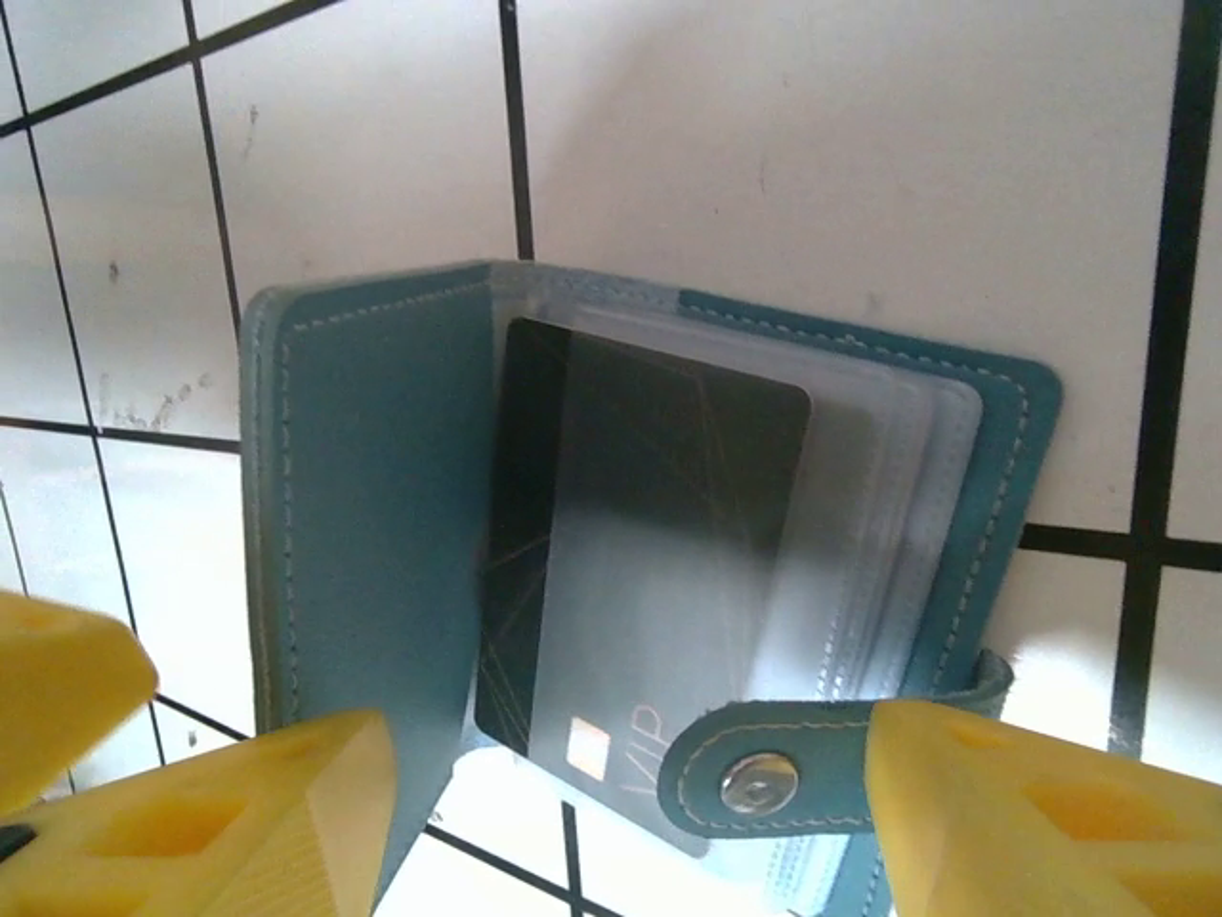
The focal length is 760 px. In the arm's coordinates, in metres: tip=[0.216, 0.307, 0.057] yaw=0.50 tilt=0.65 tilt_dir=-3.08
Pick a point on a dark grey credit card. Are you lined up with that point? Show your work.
Dark grey credit card: pixel (629, 554)
Going straight down, the gripper lands at: (748, 642)
Gap right in the image ≈ -0.021 m
Gap up in the image ≈ 0.012 m
Image right, in the arm's axes = (cos(yaw), sin(yaw)) = (cos(0.50), sin(0.50)) = (0.878, 0.479)
Image up, in the arm's axes = (-sin(yaw), cos(yaw)) = (-0.479, 0.878)
Move = gap right * image right + gap up * image up = -0.021 * (0.878, 0.479) + 0.012 * (-0.479, 0.878) = (-0.024, 0.000) m
Goal = tip + move = (0.216, 0.307) + (-0.024, 0.000) = (0.192, 0.307) m
Length of the move = sqrt((-0.024)^2 + 0.000^2) = 0.024 m
Lined up (within 0.02 m)? 0.024 >= 0.02, so no
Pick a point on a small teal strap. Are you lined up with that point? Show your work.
Small teal strap: pixel (823, 755)
Going straight down, the gripper lands at: (748, 642)
Gap right in the image ≈ 0.019 m
Gap up in the image ≈ -0.005 m
Image right, in the arm's axes = (cos(yaw), sin(yaw)) = (cos(0.50), sin(0.50)) = (0.878, 0.479)
Image up, in the arm's axes = (-sin(yaw), cos(yaw)) = (-0.479, 0.878)
Move = gap right * image right + gap up * image up = 0.019 * (0.878, 0.479) + (-0.005) * (-0.479, 0.878) = (0.019, 0.005) m
Goal = tip + move = (0.216, 0.307) + (0.019, 0.005) = (0.235, 0.312) m
Length of the move = sqrt(0.019^2 + 0.005^2) = 0.01965 m
Lined up (within 0.02 m)? 0.01965 < 0.02, so yes
